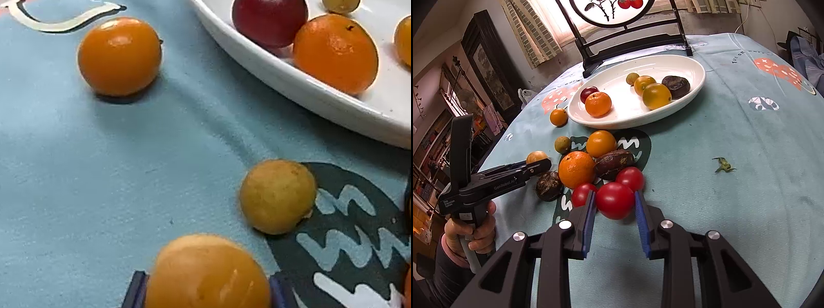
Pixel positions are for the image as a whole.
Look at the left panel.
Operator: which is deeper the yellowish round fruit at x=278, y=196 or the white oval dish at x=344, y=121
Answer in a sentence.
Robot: That would be the white oval dish.
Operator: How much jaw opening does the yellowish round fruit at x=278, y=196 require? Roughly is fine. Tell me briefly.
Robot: About 28 mm, judging by the image.
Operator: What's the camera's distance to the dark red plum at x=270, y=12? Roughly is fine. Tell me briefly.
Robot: Looks like 185 mm.
